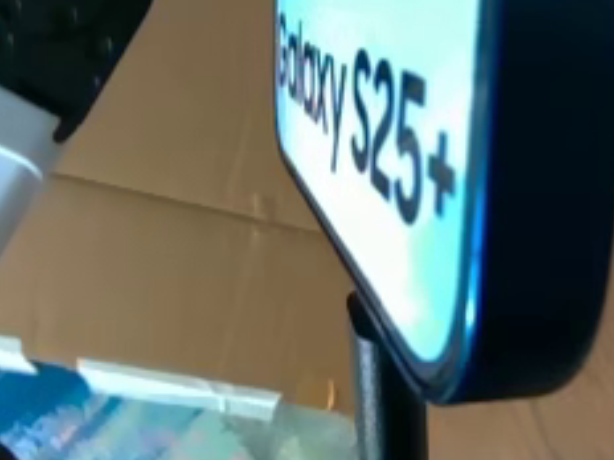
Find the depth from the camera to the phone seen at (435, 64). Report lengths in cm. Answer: 4.5 centimetres.
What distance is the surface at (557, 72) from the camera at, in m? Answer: Around 0.039 metres.
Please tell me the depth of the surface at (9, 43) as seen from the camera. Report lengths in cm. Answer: It's 23.4 centimetres away.
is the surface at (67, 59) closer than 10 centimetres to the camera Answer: No
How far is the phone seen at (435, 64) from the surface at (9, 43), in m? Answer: The distance is about 0.211 metres.
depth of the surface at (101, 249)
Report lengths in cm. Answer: Its depth is about 92.9 centimetres.
